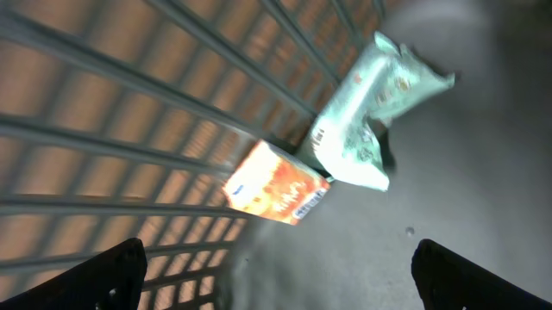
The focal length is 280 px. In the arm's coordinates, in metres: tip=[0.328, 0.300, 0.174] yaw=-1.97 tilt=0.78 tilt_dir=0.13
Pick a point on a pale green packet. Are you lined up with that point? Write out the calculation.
Pale green packet: at (390, 82)
Going straight down, the gripper lands at: (360, 229)
Error right in the image ≈ 0.034 m
Error up in the image ≈ 0.107 m
Image right, in the arm's axes = (cos(yaw), sin(yaw)) = (cos(-1.97), sin(-1.97)) = (-0.389, -0.921)
Image up, in the arm's axes = (-sin(yaw), cos(yaw)) = (0.921, -0.389)
Move = error right × image right + error up × image up = 0.034 × (-0.389, -0.921) + 0.107 × (0.921, -0.389) = (0.085, -0.073) m
Goal = tip + move = (0.328, 0.300) + (0.085, -0.073) = (0.413, 0.227) m
Distance to move = √(0.085² + (-0.073)²) = 0.112 m
Lined up (within 0.02 m)? 0.112 ≥ 0.02, so no
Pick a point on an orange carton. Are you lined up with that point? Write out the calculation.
Orange carton: at (274, 188)
Going straight down, the gripper lands at: (360, 229)
Error right in the image ≈ -0.048 m
Error up in the image ≈ 0.031 m
Image right, in the arm's axes = (cos(yaw), sin(yaw)) = (cos(-1.97), sin(-1.97)) = (-0.389, -0.921)
Image up, in the arm's axes = (-sin(yaw), cos(yaw)) = (0.921, -0.389)
Move = error right × image right + error up × image up = -0.048 × (-0.389, -0.921) + 0.031 × (0.921, -0.389) = (0.047, 0.032) m
Goal = tip + move = (0.328, 0.300) + (0.047, 0.032) = (0.375, 0.332) m
Distance to move = √(0.047² + 0.032²) = 0.057 m
Lined up (within 0.02 m)? 0.057 ≥ 0.02, so no
